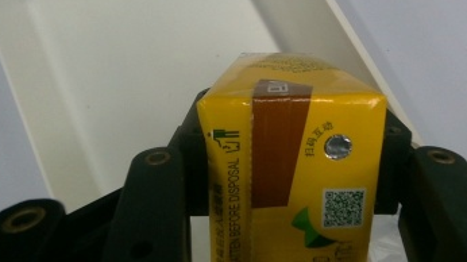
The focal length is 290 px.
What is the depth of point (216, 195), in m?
0.074
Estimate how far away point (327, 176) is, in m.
0.072
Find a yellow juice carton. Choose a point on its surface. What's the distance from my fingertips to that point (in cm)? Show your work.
Where the fingertips would meet: pixel (288, 116), depth ≈ 11.2 cm
Yellow juice carton: pixel (292, 116), depth ≈ 6.9 cm
Forward = object depth - fingertip depth = 6.9 - 11.2 = -4.3 cm
Right of the fingertips ≈ -0.3 cm
Down from the fingertips ≈ -0.3 cm
Straight-line distance = √(forward² + right² + down²) = √((-4.3)² + (-0.3)² + (-0.3)²) = 4.3 cm
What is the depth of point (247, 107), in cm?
6.8
